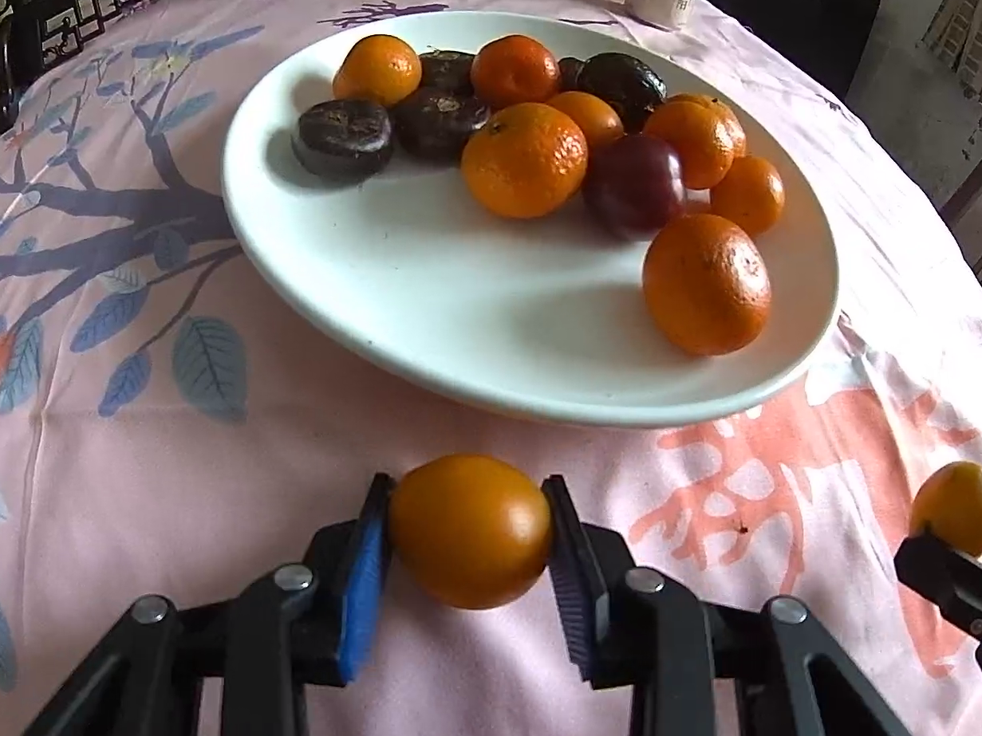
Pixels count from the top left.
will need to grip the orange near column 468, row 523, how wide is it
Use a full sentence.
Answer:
Measured across, the orange near column 468, row 523 comes to 1.4 inches.
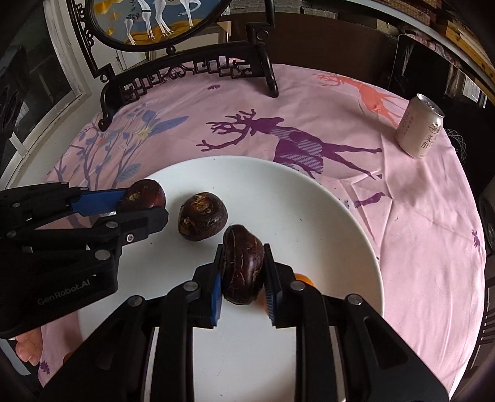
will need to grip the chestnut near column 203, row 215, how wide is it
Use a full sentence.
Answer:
Measured across, the chestnut near column 203, row 215 comes to 1.7 inches.
